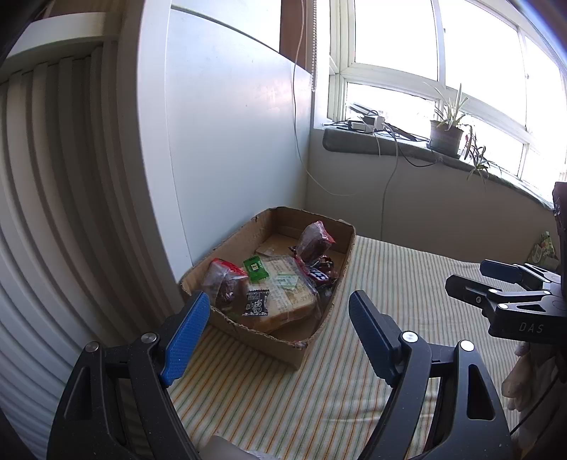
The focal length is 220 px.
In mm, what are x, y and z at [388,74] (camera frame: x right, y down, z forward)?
(700, -1029, 975)

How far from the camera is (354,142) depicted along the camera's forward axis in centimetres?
65.9

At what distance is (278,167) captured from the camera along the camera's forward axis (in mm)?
496

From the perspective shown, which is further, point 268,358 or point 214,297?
point 214,297

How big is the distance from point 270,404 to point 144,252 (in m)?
0.23

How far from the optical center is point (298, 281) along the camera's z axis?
28.0 centimetres

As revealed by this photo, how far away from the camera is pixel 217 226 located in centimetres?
31.8

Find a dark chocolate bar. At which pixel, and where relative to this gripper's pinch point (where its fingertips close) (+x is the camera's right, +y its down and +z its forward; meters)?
(319, 274), offset (0.057, 0.021, 0.171)

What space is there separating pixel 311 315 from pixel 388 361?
208 mm

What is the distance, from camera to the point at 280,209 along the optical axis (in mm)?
423

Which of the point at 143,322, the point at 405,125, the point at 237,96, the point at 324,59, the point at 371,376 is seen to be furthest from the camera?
the point at 405,125

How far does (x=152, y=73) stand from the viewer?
0.13 metres

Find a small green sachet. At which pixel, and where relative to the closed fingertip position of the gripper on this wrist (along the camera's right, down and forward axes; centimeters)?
(256, 268), offset (-3.1, 1.1, 16.7)

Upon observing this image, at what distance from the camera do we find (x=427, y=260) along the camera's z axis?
380 mm

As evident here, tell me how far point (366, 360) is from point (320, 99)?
2.744 feet

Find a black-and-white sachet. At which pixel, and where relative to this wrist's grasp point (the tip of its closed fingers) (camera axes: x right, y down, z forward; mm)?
(256, 303), offset (-25, 41, 103)

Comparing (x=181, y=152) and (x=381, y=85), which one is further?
(x=381, y=85)

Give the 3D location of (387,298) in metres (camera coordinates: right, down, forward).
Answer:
(0.171, 0.100, 0.306)

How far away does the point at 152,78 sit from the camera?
0.431 feet

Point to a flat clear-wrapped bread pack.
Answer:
(287, 297)
